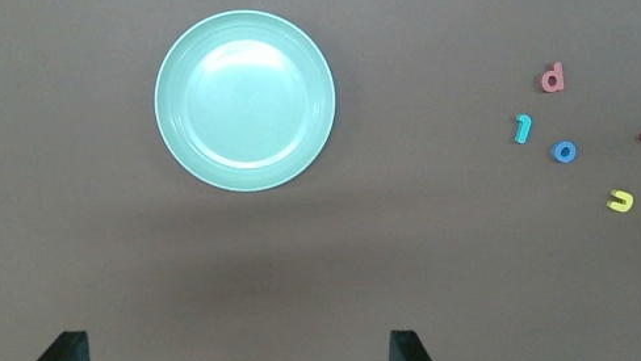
[request] check: width of the plate at (x=244, y=85) < 120 mm? True or false?
[reply] false
